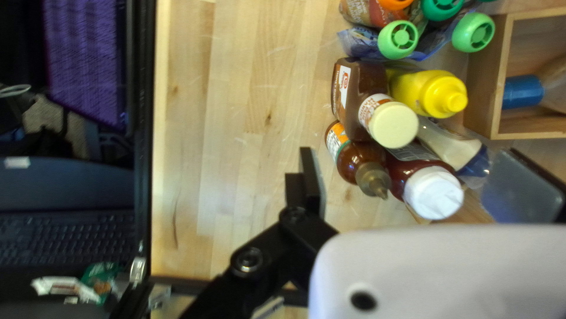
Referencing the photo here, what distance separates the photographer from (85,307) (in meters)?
0.785

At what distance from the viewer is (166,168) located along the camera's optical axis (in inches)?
18.40

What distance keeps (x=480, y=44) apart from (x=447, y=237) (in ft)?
0.876

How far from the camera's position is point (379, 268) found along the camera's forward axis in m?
0.070

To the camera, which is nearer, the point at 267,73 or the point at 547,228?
the point at 547,228

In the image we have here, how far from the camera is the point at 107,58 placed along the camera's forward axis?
1.348 feet

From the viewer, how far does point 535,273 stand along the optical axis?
6.8cm

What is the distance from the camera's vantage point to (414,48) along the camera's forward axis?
0.267 meters

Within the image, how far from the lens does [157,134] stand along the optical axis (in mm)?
448

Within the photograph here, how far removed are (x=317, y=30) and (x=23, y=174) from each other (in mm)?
711

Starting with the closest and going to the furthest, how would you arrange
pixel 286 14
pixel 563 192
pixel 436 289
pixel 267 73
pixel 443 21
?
pixel 436 289
pixel 563 192
pixel 443 21
pixel 286 14
pixel 267 73

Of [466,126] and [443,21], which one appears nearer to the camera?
[443,21]

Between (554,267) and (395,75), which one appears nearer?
(554,267)

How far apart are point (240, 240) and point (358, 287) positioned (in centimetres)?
46.8

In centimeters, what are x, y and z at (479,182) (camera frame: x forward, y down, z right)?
(37.3, 3.3, 24.2)

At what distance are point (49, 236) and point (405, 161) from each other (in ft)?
2.603

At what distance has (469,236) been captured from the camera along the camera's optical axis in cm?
7.7

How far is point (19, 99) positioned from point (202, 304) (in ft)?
2.663

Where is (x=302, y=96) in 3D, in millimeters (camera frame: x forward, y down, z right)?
(431, -81, 34)

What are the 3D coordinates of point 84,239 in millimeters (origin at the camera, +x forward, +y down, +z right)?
(721, 197, -450)

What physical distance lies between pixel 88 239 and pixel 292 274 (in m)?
0.776

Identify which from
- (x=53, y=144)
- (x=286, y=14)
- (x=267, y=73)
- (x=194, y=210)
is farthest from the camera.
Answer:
(x=53, y=144)

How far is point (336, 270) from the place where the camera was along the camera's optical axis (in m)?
0.071
